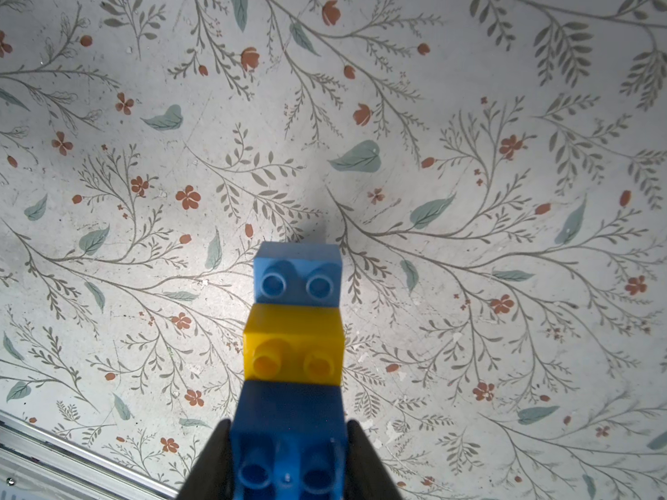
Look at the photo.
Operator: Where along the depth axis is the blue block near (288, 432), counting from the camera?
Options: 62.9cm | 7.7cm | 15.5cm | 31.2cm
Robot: 7.7cm
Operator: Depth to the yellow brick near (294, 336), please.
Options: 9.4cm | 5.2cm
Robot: 9.4cm
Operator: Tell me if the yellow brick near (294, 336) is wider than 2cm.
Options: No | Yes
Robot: Yes
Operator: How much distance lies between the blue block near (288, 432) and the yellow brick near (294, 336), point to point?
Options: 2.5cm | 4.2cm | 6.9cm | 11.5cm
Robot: 2.5cm
